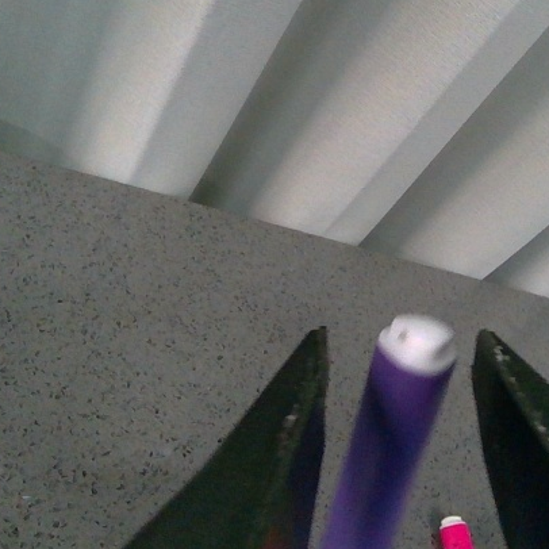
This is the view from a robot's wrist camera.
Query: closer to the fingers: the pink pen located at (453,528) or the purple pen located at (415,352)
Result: The purple pen.
